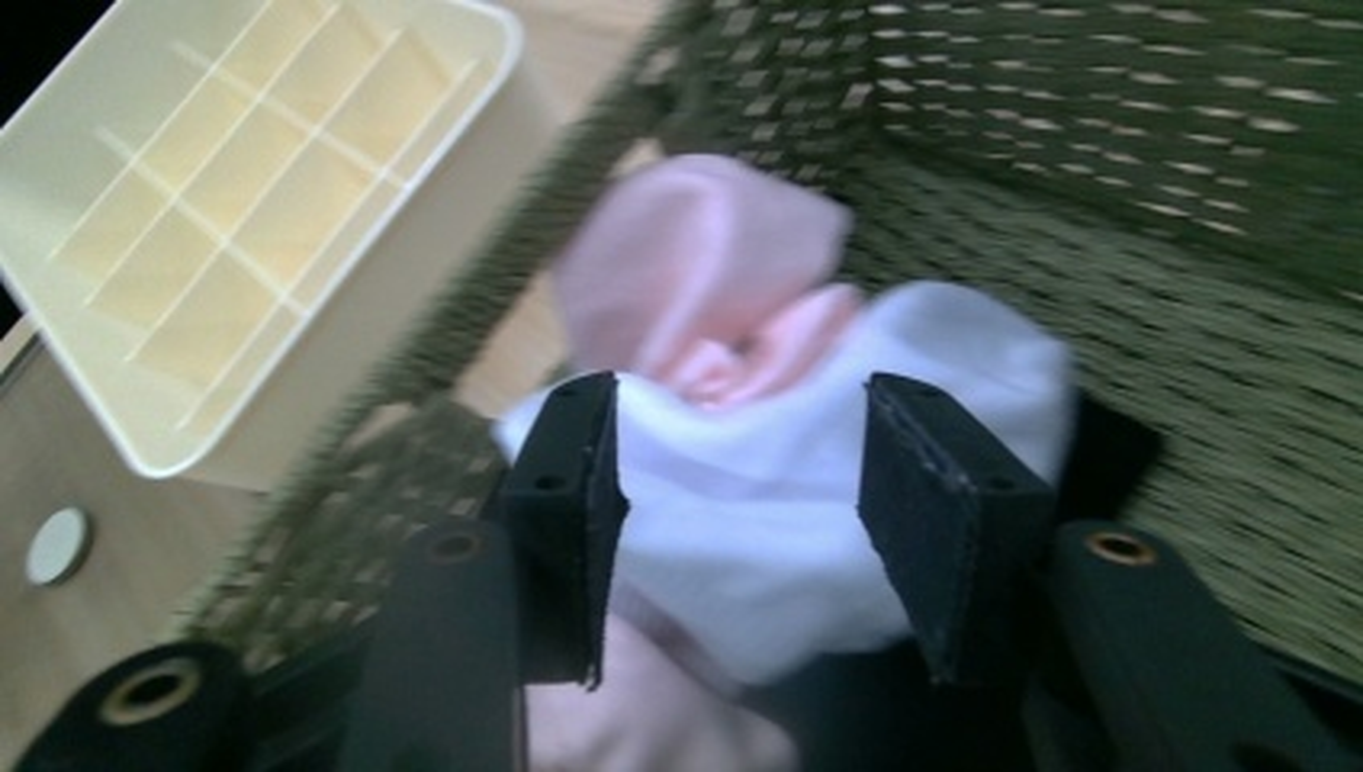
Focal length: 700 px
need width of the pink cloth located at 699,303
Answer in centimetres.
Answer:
~6.9 centimetres.
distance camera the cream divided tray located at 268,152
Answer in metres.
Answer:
~0.343 metres.
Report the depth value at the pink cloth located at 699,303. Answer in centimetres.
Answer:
~16.5 centimetres.
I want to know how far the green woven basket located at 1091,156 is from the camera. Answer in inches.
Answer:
~8.1 inches.
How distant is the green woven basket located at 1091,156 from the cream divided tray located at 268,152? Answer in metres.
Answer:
~0.356 metres.
